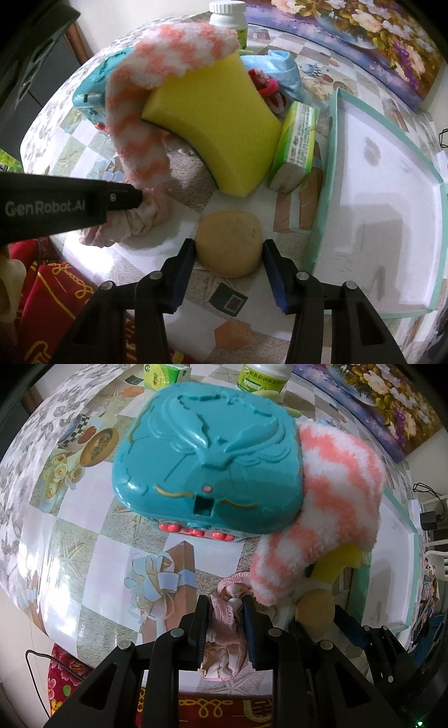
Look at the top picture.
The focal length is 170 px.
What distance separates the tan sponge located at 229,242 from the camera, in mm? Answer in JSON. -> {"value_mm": 109}
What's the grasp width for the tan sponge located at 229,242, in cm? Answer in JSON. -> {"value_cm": 4.6}
